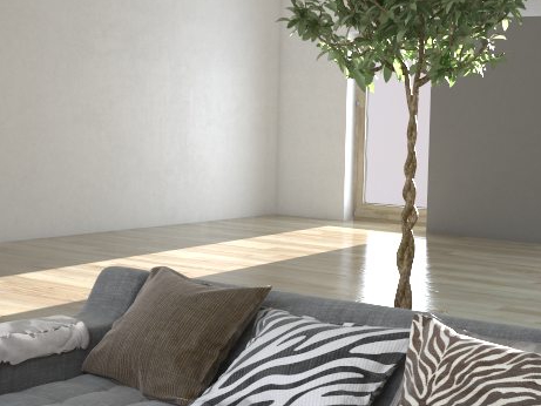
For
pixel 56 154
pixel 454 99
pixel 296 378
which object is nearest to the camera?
pixel 296 378

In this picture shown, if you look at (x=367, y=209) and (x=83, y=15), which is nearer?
(x=83, y=15)

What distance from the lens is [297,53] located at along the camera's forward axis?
40.3ft

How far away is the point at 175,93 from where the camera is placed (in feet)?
36.5

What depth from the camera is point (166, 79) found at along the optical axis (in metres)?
11.0

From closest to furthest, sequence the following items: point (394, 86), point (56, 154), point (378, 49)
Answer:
point (378, 49) < point (56, 154) < point (394, 86)

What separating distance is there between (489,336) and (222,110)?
9.21m

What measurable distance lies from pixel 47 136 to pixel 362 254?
3123 mm

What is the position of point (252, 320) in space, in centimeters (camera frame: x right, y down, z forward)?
(-5, 35, 312)

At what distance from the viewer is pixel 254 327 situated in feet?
10.1

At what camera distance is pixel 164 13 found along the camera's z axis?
10.9m

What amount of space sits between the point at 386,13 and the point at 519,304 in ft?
13.6

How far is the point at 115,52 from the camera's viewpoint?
10445 mm

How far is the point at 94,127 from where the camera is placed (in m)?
10.3

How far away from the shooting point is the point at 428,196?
10895 millimetres

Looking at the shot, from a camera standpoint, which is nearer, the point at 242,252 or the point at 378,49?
the point at 378,49

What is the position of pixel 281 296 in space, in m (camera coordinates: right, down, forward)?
(0.03, 0.28, 3.13)

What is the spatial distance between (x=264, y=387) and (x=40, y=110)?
750 centimetres

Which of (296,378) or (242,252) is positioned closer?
(296,378)

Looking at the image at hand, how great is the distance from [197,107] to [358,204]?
219cm

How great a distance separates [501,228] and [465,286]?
3096 millimetres

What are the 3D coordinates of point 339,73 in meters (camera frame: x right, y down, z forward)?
(0.80, -1.49, 11.91)

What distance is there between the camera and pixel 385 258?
29.1ft
